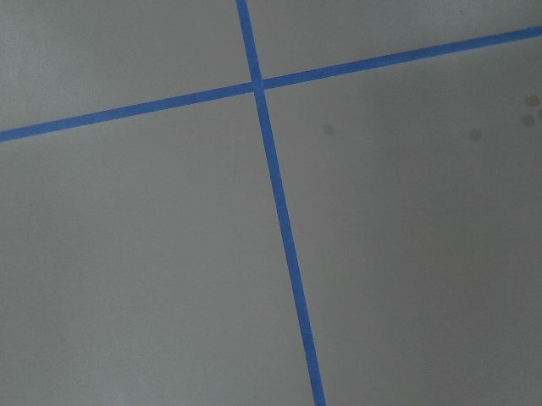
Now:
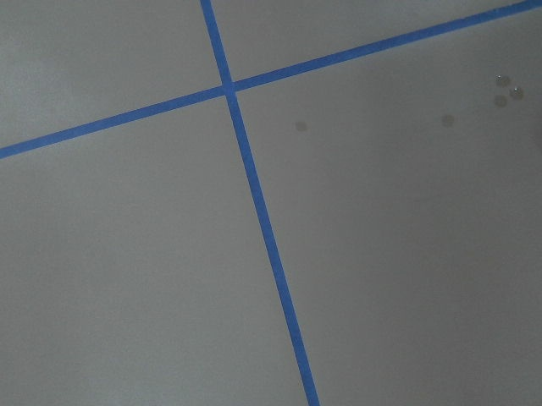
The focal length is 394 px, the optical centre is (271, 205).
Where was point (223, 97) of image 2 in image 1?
[252, 94]
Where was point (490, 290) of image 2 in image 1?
[503, 307]
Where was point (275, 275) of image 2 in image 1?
[291, 277]
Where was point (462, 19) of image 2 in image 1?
[497, 35]
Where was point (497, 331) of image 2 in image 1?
[507, 348]
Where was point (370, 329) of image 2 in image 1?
[382, 338]
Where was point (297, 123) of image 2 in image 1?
[324, 127]
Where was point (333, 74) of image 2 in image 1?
[364, 79]
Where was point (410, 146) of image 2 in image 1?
[435, 158]
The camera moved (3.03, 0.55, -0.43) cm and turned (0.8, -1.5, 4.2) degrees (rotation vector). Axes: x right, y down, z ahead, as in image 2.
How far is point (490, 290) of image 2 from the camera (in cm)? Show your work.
In image 1: (503, 307)
Lens distortion: small
Without the rotation = (503, 307) rotated by (-0.8, 1.5, -4.2) degrees = (525, 297)
Disparity in x = 525 - 490 = 35 px
Pixels from centre = 525 - 271 = 254 px
Depth = (focal length * move right - pixels from centre * move ahead) / disparity = (394 * 3.03 - 254 * (-0.43)) / 35 = (1193.82 - (-109.22)) / 35 = 1303.04 / 35 = 37.2 cm
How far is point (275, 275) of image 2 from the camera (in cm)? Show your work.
In image 1: (291, 277)
Lens distortion: small
Without the rotation = (291, 277) rotated by (-0.8, 1.5, -4.2) degrees = (307, 281)
Disparity in x = 307 - 275 = 32 px
Pixels from centre = 307 - 271 = 36 px
Depth = (focal length * move right - pixels from centre * move ahead) / disparity = (394 * 3.03 - 36 * (-0.43)) / 32 = (1193.82 - (-15.48)) / 32 = 1209.3 / 32 = 37.8 cm
